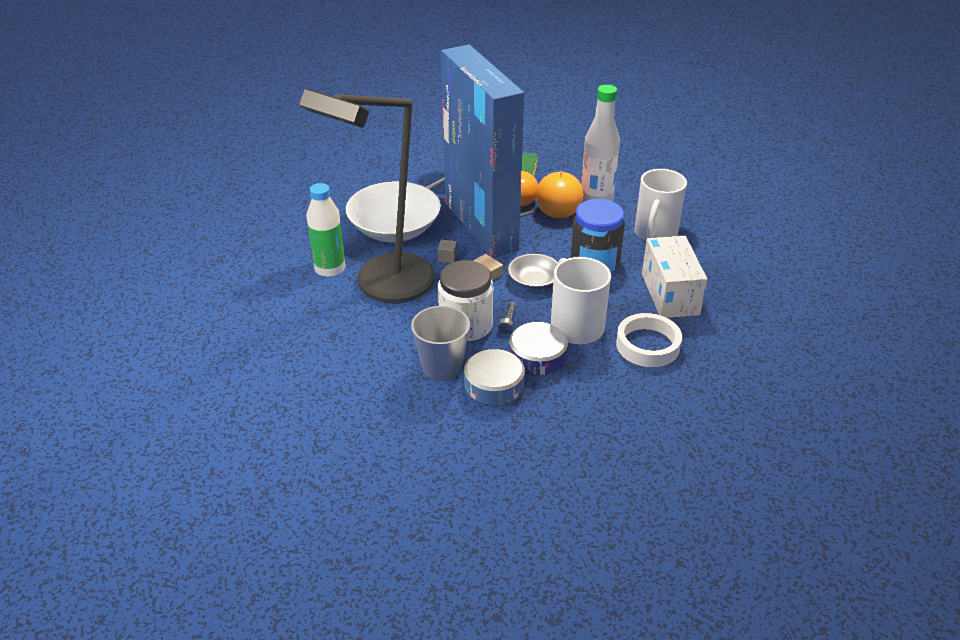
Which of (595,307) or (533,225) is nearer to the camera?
(595,307)

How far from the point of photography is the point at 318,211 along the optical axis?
141.8 centimetres

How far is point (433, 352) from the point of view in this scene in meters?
1.259

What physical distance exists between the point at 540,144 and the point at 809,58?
767 mm

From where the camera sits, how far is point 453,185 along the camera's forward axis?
62.85 inches

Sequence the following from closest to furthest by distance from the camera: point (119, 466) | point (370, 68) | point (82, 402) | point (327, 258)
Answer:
point (119, 466) < point (82, 402) < point (327, 258) < point (370, 68)

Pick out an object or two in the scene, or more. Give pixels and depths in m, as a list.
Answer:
- mug [660, 205]: 1.514 m
- box [482, 148]: 1.431 m

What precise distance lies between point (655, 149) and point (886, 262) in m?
0.501

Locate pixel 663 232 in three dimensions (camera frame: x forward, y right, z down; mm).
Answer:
(1548, 313, -149)

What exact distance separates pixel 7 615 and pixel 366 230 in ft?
2.525

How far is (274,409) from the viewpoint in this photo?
1261mm

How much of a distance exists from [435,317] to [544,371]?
0.175 meters

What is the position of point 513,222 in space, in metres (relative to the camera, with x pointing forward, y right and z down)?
(1.503, 0.055, -0.161)

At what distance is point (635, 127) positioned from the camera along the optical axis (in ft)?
6.157

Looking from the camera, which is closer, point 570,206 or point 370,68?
point 570,206

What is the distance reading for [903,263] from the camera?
1.520 meters

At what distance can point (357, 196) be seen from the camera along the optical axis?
159.7 cm

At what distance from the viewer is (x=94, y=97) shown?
6.491 feet
